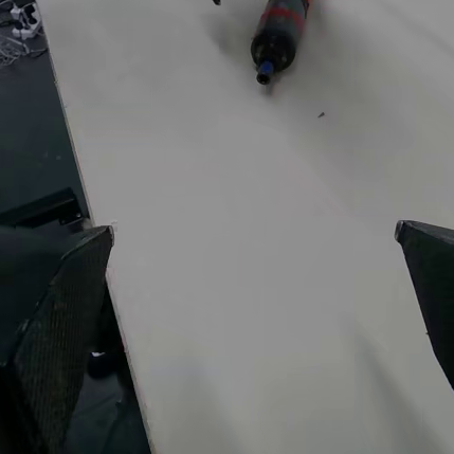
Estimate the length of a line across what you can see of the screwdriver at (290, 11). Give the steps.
Physical size ≈ 3.2 cm
Edges: (266, 2), (306, 18)
Apparent size = √((306 − 266)² + (18 − 2)²) = 43 px
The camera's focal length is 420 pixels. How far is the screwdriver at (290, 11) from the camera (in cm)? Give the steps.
Distance = focal length × physical size / apparent size = 420 × 3.2 / 43 = 31.3 cm
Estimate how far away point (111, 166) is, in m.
0.260
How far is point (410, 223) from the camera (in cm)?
10.1
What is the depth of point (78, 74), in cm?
30.7
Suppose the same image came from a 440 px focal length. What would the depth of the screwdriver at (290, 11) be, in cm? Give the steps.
Distance = focal length × physical size / apparent size = 440 × 3.2 / 43 = 32.7 cm
